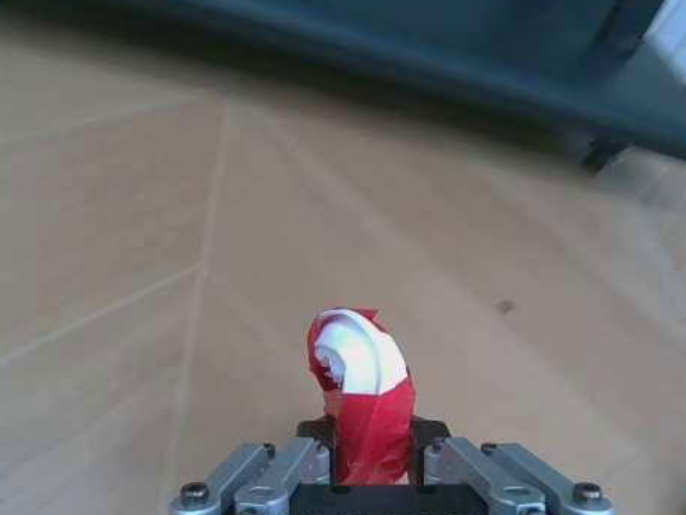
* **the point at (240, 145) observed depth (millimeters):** 437
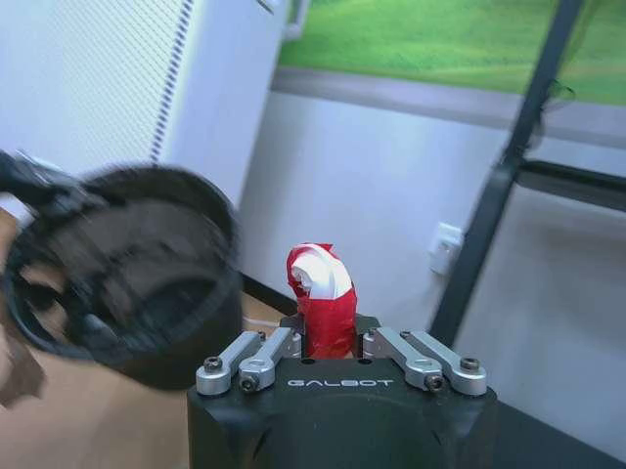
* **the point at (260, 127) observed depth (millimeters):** 1292
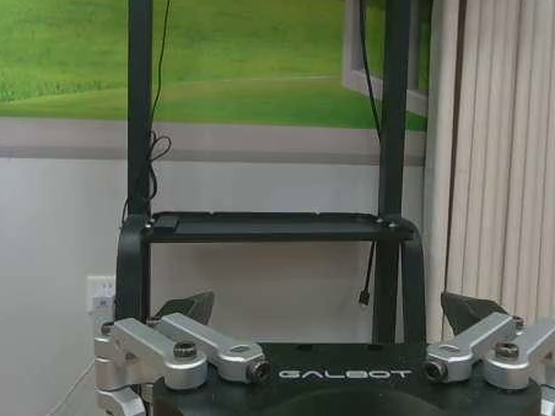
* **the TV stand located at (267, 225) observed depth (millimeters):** 884
